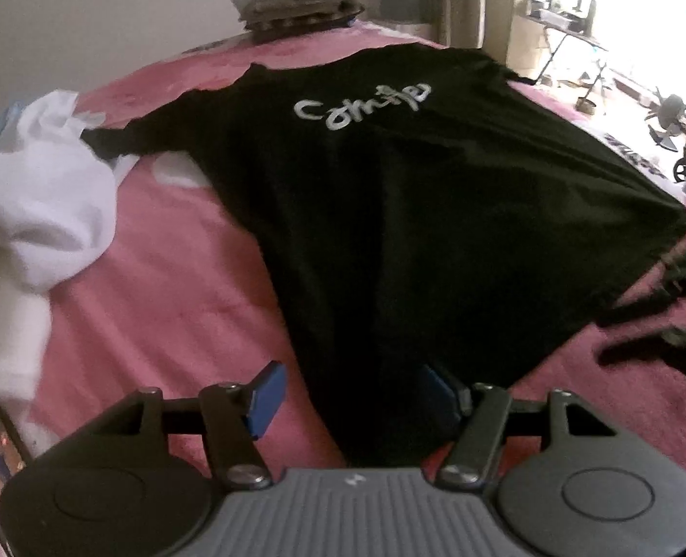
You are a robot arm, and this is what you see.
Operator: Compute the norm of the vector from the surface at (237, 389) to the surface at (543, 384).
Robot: Looks like 175mm.
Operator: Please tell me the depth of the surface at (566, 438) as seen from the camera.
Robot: Maybe 63mm.
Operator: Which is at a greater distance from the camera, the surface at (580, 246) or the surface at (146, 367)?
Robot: It would be the surface at (580, 246).
